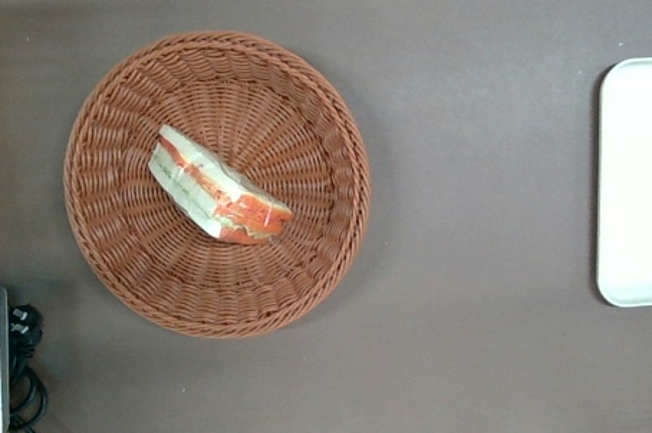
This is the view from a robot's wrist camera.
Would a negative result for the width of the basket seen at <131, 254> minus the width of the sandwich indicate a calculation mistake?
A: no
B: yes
B
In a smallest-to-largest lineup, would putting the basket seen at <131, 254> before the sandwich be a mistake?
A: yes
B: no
A
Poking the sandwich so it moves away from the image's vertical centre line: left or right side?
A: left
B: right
B
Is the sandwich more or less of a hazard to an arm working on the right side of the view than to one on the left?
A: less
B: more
A
